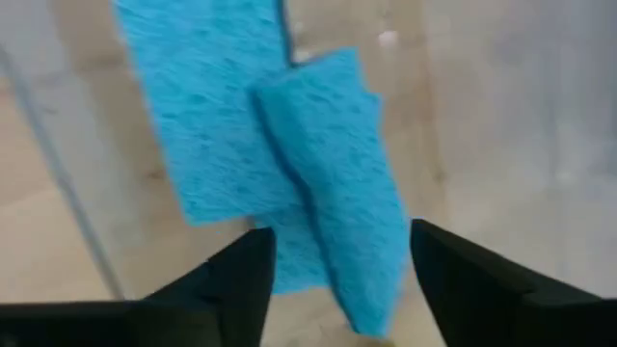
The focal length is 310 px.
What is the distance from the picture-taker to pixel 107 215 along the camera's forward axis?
160 mm

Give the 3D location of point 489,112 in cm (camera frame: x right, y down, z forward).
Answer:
(12.7, -4.6, 22.1)

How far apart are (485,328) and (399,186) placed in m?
0.147

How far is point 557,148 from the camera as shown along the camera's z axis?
0.248m

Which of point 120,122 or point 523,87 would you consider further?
point 523,87

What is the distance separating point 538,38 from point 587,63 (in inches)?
2.20

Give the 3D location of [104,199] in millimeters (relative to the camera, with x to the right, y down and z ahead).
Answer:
(-106, 12, 159)

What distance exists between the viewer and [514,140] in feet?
0.764

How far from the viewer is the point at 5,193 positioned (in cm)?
14.6

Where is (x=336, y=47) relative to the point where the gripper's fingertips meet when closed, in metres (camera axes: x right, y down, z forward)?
(0.005, -0.094, 0.071)

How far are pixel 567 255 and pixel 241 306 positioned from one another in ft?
1.046

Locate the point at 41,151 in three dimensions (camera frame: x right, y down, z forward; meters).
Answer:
(-0.128, -0.012, 0.147)

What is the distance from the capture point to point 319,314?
0.208 meters

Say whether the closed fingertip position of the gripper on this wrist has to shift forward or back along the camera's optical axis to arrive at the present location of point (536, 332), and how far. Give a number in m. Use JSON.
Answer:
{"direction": "back", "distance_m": 0.056}

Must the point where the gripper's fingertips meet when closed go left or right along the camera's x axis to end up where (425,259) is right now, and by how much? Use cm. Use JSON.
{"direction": "right", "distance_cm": 2.4}

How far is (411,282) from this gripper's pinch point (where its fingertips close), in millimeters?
146

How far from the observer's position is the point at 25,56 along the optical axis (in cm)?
13.9

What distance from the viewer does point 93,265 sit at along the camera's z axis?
162 millimetres

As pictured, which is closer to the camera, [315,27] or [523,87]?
[315,27]

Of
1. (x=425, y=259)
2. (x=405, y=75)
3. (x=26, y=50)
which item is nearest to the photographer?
(x=425, y=259)

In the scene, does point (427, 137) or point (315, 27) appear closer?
point (315, 27)

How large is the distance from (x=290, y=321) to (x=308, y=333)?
17 mm

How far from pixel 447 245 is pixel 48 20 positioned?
7.36 inches

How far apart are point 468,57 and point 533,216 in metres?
0.143

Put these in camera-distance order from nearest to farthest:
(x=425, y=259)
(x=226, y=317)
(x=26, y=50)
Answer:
1. (x=226, y=317)
2. (x=425, y=259)
3. (x=26, y=50)

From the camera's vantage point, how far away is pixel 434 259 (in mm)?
88

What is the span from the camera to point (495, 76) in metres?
0.217
